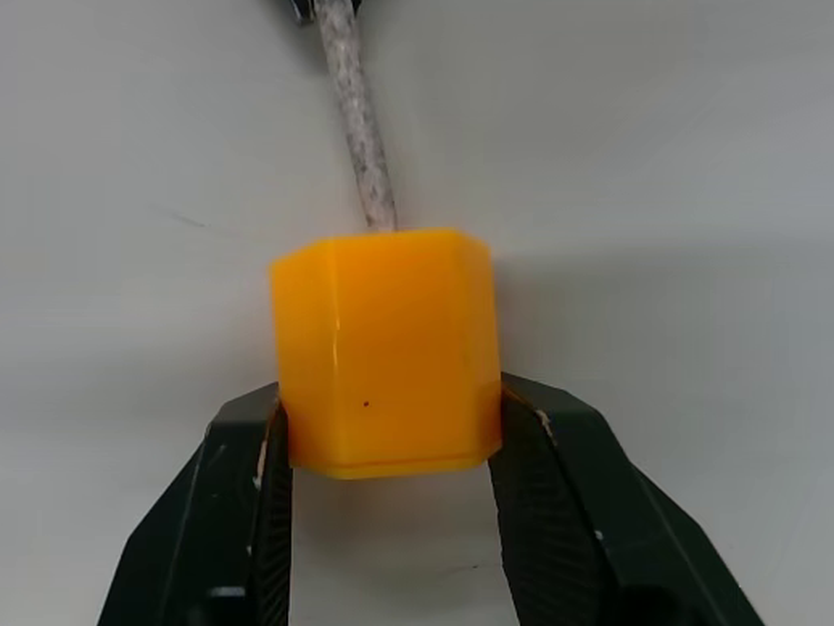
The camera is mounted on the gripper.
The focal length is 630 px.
Q1. How wide does the hand have to open to take the yellow-orange block (cm)? Answer in a sentence.
A1. It measures about 3.0 cm.

Q2. i need the depth for the yellow-orange block
Measure in cm. Tell me briefly.
A2. Approximately 7.7 cm.

